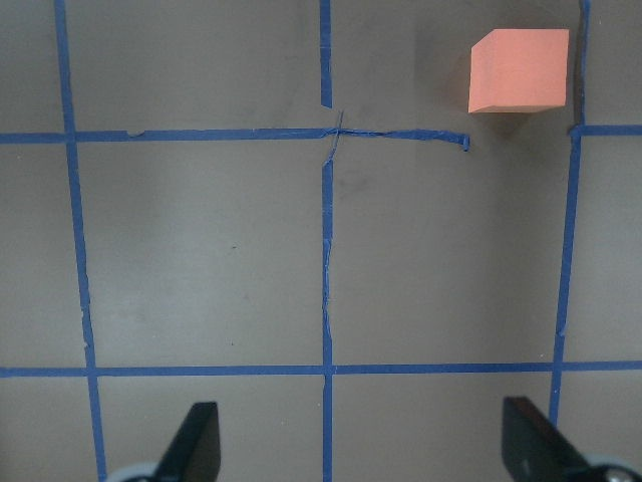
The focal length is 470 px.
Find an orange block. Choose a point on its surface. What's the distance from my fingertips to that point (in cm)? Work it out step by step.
Where the fingertips would meet: pixel (357, 410), depth ≈ 16.0 cm
Orange block: pixel (519, 68), depth ≈ 37.4 cm
Forward = object depth − fingertip depth = 37.4 − 16.0 = 21.4 cm
Right of the fingertips ≈ 14.6 cm
Down from the fingertips ≈ -19.8 cm
Straight-line distance = √(forward² + right² + down²) = √(21.4² + 14.6² + (-19.8)²) = 32.6 cm
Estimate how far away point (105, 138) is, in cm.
44.1
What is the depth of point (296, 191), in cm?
45.1
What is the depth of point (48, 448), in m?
0.496
